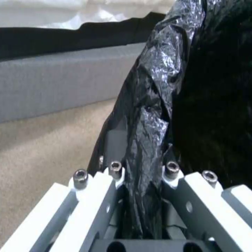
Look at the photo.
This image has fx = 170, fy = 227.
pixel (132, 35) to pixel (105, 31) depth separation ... 4.5 inches
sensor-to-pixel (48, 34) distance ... 15.0 inches
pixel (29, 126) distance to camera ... 19.9 inches
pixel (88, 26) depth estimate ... 17.6 inches
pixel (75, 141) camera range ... 21.6 inches
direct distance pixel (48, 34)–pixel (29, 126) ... 9.1 inches
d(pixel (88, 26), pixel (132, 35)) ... 8.5 inches
